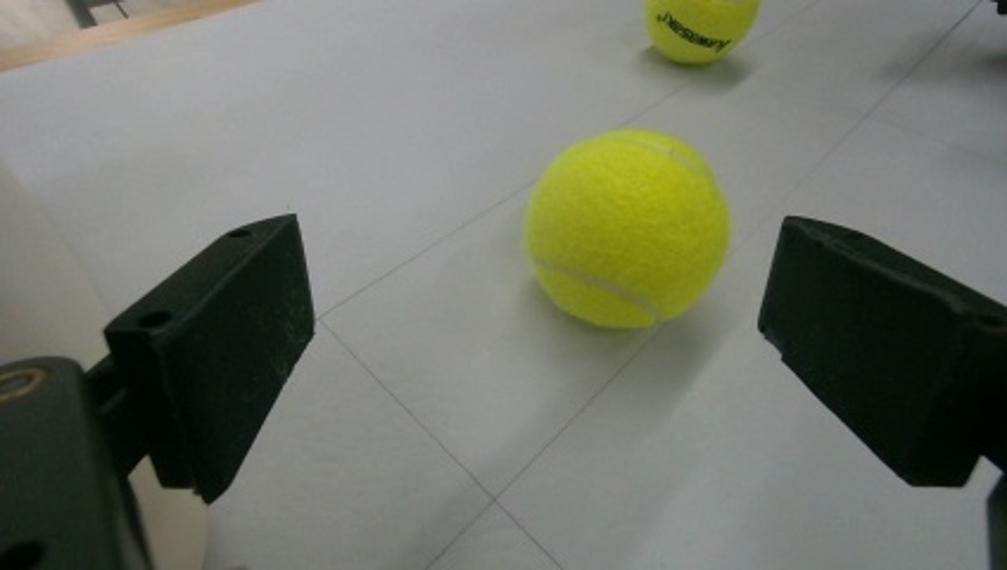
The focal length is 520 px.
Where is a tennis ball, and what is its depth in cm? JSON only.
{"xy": [628, 219], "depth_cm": 14.6}
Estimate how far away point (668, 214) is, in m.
0.146
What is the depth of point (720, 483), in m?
0.151
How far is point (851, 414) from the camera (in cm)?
7.7
